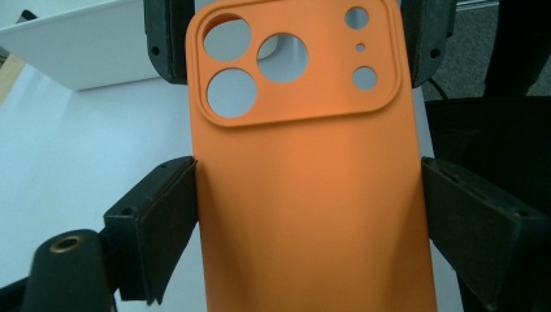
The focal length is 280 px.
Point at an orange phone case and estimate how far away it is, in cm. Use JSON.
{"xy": [312, 220], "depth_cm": 8.3}
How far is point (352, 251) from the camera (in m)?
0.082
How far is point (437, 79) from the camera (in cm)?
100.1
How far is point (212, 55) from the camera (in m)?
0.273
